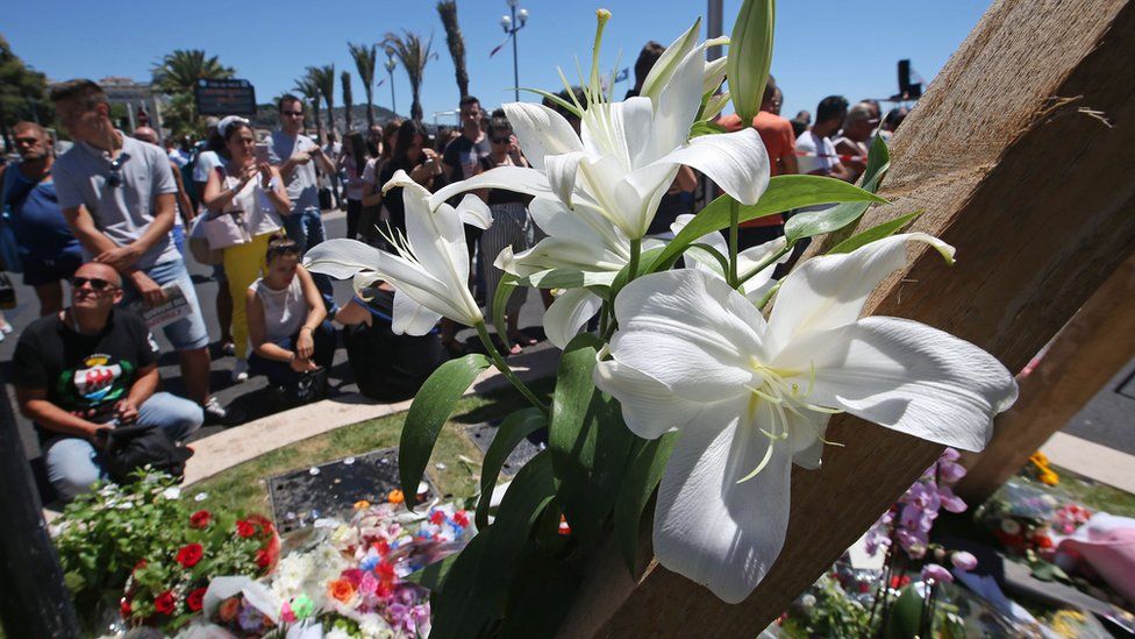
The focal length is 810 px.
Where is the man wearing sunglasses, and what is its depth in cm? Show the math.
Location: (130, 221)
Edges: (68, 82), (221, 421)
Size in pixels = √((221 - 68)² + (421 - 82)²) = 372 px
Real size ≈ 170.9 cm
Depth = focal length × real size / size in pixels = 810 × 170.9 / 372 = 372.1 cm
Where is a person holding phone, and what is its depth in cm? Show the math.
Location: (252, 213)
Edges: (241, 381), (245, 120)
Size in pixels = √((245 - 241)² + (381 - 120)²) = 261 px
Real size ≈ 150.2 cm
Depth = focal length × real size / size in pixels = 810 × 150.2 / 261 = 466.1 cm
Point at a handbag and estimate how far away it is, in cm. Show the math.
Location: (143, 452)
Edges: (106, 451), (192, 455)
Size in pixels = √((192 - 106)² + (455 - 451)²) = 86 px
Real size ≈ 33.3 cm
Depth = focal length × real size / size in pixels = 810 × 33.3 / 86 = 313.6 cm
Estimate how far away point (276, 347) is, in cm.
414.5
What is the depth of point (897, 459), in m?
0.933
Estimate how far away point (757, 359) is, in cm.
85.6
